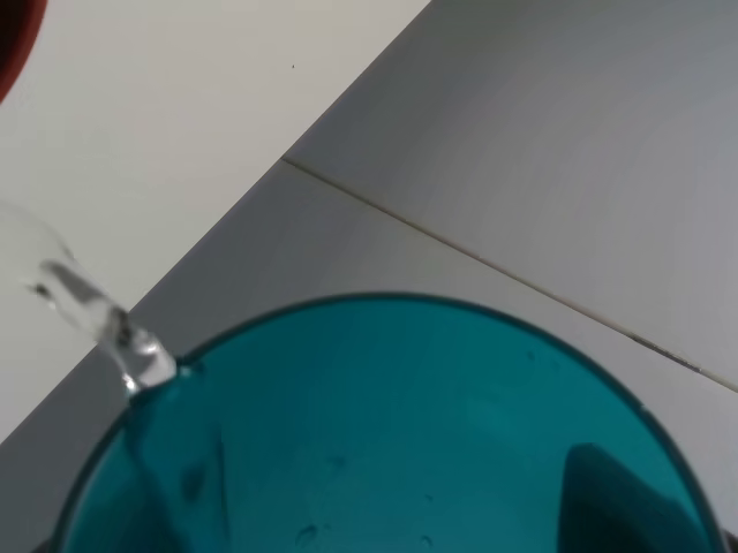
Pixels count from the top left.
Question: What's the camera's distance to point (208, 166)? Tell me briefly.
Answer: 32.8 cm, roughly.

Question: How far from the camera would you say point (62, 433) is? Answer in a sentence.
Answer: It's 41.5 cm away.

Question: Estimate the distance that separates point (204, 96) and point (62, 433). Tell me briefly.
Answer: Estimated: 23.1 cm.

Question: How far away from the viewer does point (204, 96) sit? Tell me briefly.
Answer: Around 30.1 cm.

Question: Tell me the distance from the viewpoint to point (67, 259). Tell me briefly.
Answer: 27.9 cm from the camera.

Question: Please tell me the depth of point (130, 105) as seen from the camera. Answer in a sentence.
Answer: The camera is 26.8 cm from point (130, 105).

